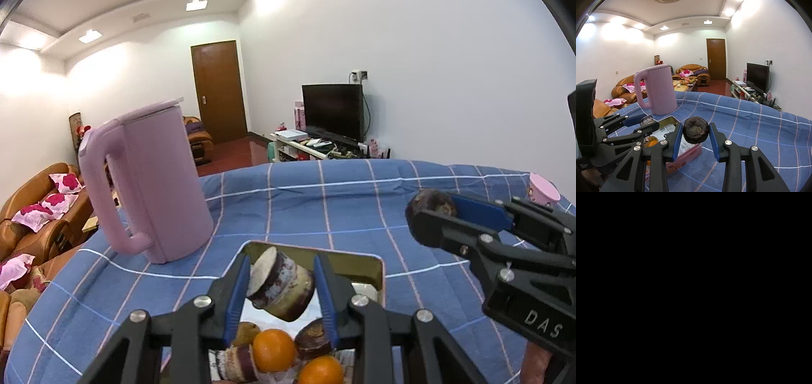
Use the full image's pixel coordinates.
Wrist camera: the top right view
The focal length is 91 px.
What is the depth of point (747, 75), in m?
1.739
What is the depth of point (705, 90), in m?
3.005
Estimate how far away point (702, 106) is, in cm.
38.1
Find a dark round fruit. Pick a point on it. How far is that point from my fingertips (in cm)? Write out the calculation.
Where the fingertips would meet: at (696, 126), depth: about 12.9 cm
Dark round fruit: at (696, 130), depth: about 11.2 cm
Ahead = object depth - fingertip depth = 11.2 - 12.9 = -1.7 cm
Right of the fingertips: about 0.0 cm
Down from the fingertips: about 0.0 cm
Total distance = sqrt(ahead^2 + right^2 + down^2) = sqrt((-1.7)^2 + 0.0^2 + 0.0^2) = 1.7 cm
